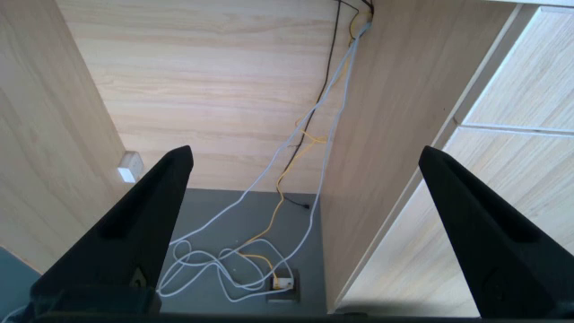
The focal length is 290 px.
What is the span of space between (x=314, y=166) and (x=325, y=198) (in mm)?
125

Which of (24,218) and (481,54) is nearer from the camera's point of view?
(481,54)

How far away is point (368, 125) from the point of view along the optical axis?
2.202 feet

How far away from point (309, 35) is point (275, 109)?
25.0 cm

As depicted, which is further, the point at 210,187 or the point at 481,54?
the point at 210,187

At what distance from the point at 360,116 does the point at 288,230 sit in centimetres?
56.7

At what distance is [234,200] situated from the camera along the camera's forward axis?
1196mm

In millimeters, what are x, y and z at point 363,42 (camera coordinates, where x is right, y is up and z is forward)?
(180, 307, 733)

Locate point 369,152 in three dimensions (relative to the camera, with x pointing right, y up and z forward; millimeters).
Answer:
(172, 35, 654)

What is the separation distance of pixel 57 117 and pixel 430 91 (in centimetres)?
83.7

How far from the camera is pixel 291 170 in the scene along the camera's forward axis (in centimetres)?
113.7

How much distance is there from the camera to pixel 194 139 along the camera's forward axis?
103.9 cm

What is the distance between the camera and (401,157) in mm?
492

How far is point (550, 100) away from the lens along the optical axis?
303 millimetres

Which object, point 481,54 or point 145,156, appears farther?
point 145,156

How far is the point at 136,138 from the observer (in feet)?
3.41

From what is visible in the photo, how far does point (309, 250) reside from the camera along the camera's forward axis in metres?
1.09
